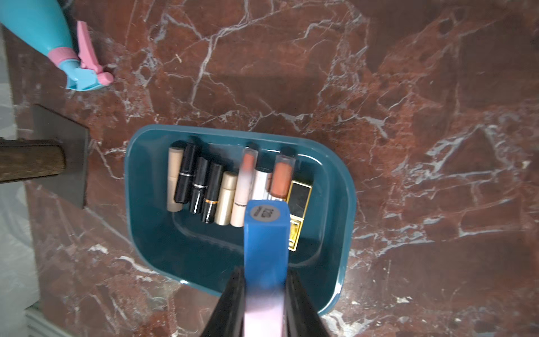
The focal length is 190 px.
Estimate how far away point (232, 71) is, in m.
0.232
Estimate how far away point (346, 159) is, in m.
0.208
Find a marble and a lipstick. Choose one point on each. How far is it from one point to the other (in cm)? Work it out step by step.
Marble: pixel (407, 82), depth ≈ 18.2 cm
Lipstick: pixel (199, 181), depth ≈ 24.4 cm
Offset in the image plane ≈ 24.0 cm
Depth offset = 24.4 - 18.2 = 6.2 cm
Distance = √(offset in the image plane² + depth offset²) = √(24.0² + 6.2²) = 24.8 cm
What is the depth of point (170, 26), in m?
0.247
